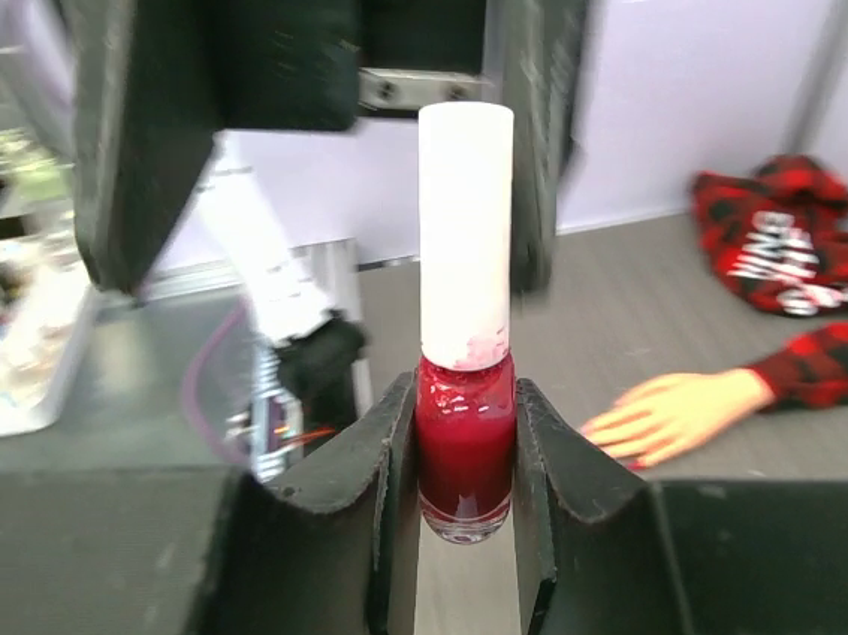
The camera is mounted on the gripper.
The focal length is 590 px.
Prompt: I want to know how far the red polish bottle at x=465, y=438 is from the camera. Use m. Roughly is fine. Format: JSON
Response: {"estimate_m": 0.11}

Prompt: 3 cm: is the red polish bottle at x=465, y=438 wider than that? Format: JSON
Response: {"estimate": false}

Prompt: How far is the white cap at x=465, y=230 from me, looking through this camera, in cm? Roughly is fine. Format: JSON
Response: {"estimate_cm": 9}

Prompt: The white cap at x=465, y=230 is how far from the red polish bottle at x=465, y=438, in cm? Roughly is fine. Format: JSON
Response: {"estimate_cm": 4}

